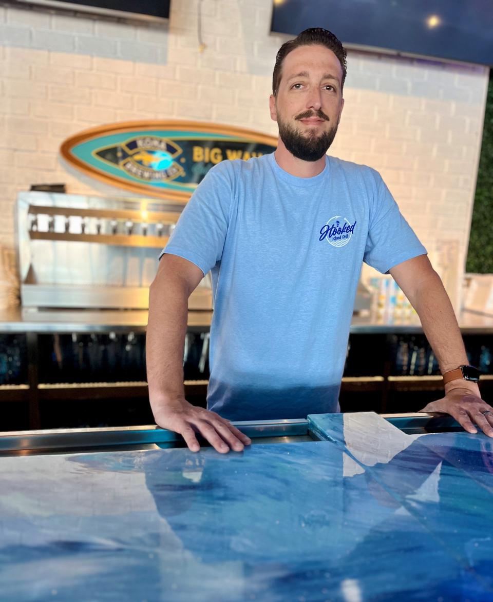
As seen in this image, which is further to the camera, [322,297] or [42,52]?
[42,52]

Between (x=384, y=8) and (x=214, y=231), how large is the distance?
2.53m

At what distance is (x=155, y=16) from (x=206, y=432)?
2690 mm

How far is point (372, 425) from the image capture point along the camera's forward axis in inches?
44.1

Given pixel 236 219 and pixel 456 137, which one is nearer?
pixel 236 219

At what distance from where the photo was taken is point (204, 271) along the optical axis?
4.53ft

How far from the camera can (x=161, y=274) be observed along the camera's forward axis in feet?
4.37

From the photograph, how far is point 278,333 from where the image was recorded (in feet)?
4.78

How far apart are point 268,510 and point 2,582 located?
1.16 ft

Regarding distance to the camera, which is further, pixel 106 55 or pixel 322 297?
pixel 106 55

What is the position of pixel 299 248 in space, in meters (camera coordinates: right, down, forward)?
(0.15, -0.15, 1.45)

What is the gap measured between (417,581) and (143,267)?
8.47 feet

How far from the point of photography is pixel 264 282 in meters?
1.44

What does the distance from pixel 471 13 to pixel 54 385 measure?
3328mm

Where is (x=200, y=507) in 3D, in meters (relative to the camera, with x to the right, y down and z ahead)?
(-0.07, 0.30, 0.75)

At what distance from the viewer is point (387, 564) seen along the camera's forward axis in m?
0.65

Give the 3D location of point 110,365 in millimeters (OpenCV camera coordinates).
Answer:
(-702, 333, 2688)

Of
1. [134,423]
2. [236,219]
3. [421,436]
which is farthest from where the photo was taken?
[134,423]

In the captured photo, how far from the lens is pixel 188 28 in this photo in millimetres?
3137

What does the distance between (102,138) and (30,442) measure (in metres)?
2.48

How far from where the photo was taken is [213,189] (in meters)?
1.42

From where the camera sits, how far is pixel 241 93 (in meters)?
3.28

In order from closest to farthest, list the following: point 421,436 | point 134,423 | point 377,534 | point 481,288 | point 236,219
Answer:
point 377,534 < point 421,436 < point 236,219 < point 134,423 < point 481,288
